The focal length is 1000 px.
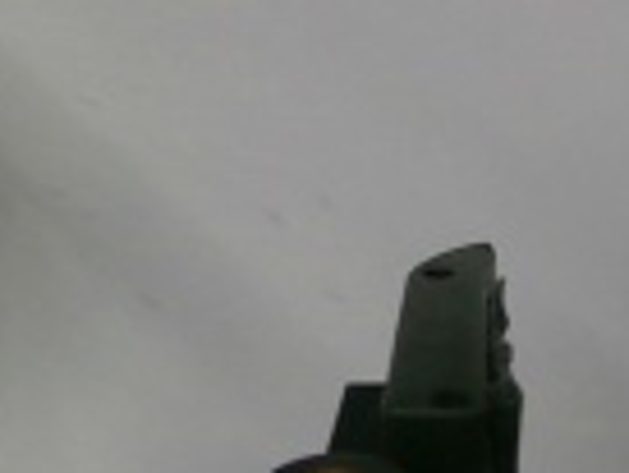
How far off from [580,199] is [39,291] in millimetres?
101

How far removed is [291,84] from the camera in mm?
210

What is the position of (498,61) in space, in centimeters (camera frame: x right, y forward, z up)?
(3.8, 20.2, 3.6)

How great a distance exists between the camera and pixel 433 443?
7.4 cm

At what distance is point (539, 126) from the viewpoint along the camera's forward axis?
19.1cm

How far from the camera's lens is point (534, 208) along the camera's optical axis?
0.181m

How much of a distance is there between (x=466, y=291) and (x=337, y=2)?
0.140 m

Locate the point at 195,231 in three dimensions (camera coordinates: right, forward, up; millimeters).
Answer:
(-21, 195, 1)

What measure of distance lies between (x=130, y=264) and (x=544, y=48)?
0.092 m

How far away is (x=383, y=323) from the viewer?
175 millimetres

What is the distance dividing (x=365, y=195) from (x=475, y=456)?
12.1 cm

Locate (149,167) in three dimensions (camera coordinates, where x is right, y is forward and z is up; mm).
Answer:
(-31, 207, 14)

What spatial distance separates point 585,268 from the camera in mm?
172

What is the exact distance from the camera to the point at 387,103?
0.664ft

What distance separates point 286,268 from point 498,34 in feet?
0.221

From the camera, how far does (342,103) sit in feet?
0.672

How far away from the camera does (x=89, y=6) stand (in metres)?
0.236

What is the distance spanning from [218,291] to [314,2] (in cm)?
7.3
